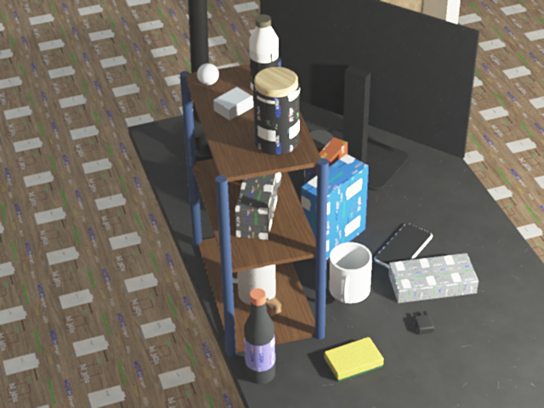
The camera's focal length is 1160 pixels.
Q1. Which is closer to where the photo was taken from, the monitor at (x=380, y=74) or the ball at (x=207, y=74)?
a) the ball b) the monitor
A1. a

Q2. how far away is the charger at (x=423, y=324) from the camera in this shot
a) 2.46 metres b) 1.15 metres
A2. a

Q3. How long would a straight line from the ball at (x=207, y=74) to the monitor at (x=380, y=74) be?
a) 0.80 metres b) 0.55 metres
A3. b

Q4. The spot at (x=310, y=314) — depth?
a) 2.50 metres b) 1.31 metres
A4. a

